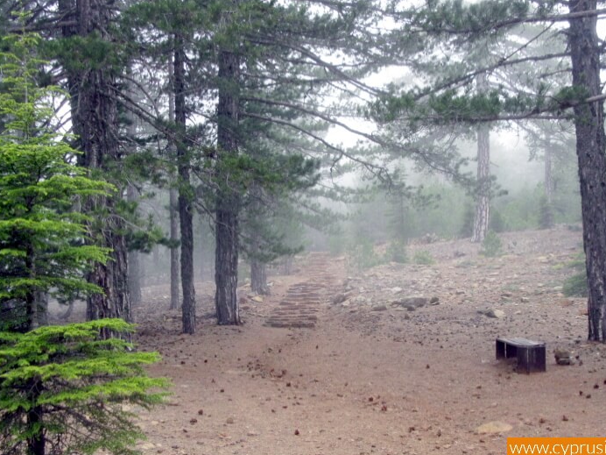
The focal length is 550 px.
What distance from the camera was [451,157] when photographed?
15.3 m

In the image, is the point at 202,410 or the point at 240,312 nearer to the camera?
the point at 202,410

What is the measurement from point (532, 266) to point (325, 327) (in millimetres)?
9959

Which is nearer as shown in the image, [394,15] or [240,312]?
[394,15]

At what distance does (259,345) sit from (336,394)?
4.44 meters

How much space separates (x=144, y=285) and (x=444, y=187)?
23874 millimetres

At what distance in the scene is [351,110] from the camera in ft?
54.6

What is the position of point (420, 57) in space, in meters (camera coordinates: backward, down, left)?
(-13.80, -4.32, -3.00)

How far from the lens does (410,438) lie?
250 inches

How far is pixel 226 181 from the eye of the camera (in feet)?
32.4

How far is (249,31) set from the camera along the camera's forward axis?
1043 cm

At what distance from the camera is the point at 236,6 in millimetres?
9761

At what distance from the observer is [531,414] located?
6.86m

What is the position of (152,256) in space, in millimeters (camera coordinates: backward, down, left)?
(-45502, 2357, 12223)

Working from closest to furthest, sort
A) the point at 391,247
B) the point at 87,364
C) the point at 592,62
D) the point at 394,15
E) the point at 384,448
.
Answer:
the point at 87,364 < the point at 384,448 < the point at 592,62 < the point at 394,15 < the point at 391,247

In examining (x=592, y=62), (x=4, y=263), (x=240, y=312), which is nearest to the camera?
(x=4, y=263)

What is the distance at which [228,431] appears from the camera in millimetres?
6566

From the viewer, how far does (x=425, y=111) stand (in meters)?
8.61

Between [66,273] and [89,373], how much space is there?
101 centimetres

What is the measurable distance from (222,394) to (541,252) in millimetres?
18971

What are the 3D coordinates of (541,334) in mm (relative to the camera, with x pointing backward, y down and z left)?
(-11446, 2279, -5090)

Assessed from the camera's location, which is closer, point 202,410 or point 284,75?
point 202,410

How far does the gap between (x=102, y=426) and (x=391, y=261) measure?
24.4 meters
